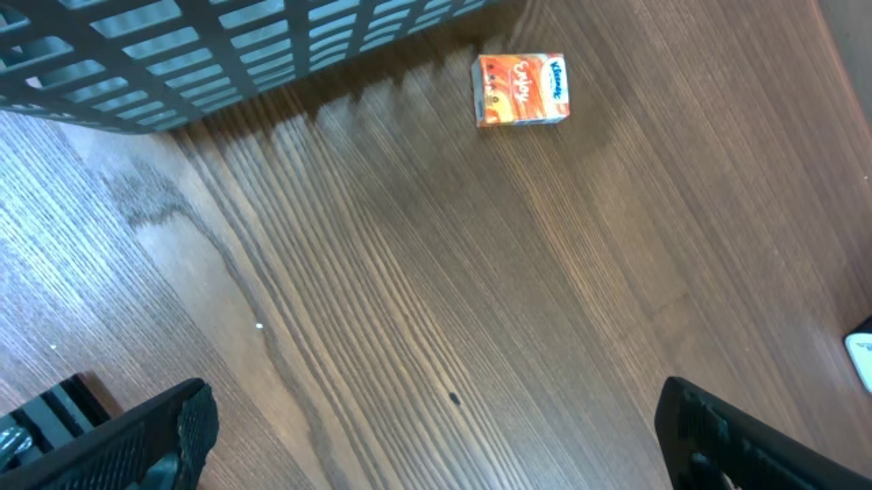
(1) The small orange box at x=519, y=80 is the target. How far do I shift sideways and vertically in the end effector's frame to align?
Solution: 65 mm to the right / 37 mm up
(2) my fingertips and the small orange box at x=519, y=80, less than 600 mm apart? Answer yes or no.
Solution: yes
